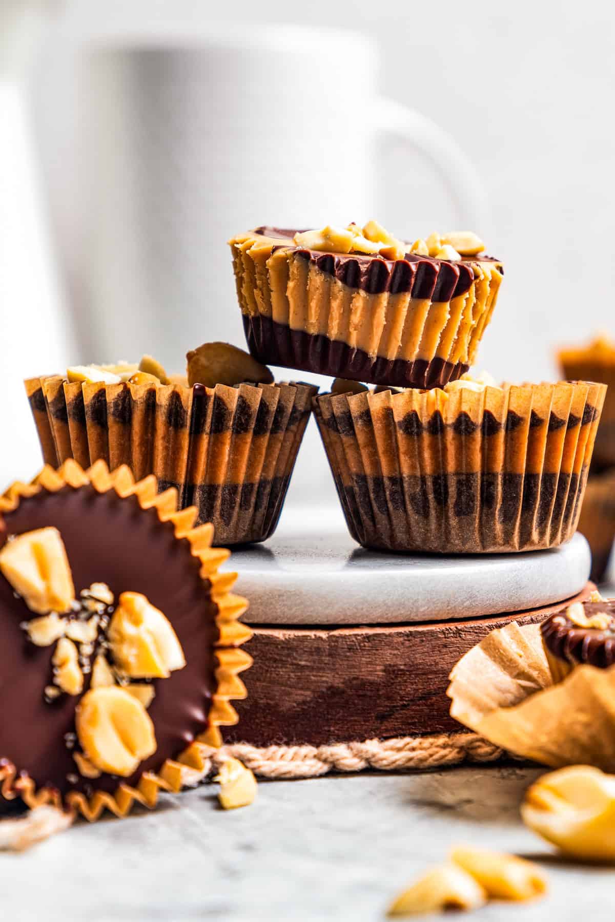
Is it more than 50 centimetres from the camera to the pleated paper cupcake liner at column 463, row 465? no
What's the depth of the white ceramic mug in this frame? roughly 45.7 centimetres
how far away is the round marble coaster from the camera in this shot roughly 29.4 centimetres
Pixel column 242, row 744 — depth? roughly 29.2 centimetres
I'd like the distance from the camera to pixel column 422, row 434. roughly 30.7 centimetres
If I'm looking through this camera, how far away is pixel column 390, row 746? roughly 29.2 centimetres
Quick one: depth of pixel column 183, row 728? roughly 26.9 centimetres
